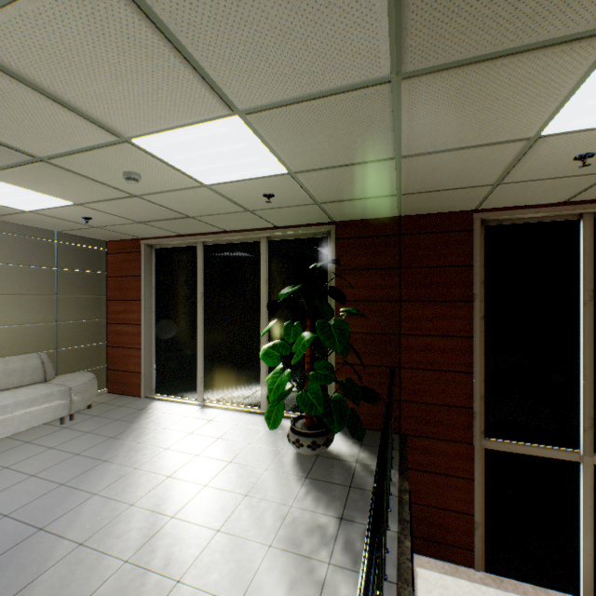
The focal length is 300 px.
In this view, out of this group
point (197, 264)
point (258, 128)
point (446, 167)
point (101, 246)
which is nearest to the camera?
point (258, 128)

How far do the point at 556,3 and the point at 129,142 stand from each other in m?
2.68

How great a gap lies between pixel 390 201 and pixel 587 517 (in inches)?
190

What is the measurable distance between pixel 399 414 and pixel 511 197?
10.8 ft

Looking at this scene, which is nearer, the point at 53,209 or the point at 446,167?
the point at 446,167

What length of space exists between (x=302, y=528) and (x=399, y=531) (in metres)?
0.86

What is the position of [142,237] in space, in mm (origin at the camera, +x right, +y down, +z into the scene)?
(-3220, -1240, 6152)

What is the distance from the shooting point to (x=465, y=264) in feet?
13.8

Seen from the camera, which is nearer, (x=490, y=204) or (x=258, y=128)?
(x=258, y=128)

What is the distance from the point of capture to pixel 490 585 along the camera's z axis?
13.0ft

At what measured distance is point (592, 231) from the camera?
3.85 meters

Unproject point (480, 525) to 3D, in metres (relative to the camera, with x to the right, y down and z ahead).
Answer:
(2.64, 3.28, 4.29)

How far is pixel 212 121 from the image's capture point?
210cm

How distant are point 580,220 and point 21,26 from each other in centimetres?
560

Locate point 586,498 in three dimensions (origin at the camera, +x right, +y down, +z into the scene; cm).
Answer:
(374, 260, 387)

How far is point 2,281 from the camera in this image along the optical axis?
4770 mm

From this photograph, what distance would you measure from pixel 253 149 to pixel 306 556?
3321mm

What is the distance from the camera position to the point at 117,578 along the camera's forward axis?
2.18 m

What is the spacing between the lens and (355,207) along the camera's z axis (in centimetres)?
405

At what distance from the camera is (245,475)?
11.3 ft

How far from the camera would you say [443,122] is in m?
2.09

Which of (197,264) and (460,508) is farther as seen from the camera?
(197,264)

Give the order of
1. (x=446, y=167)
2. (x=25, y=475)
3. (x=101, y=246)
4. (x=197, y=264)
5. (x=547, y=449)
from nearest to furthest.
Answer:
(x=446, y=167) < (x=25, y=475) < (x=547, y=449) < (x=197, y=264) < (x=101, y=246)
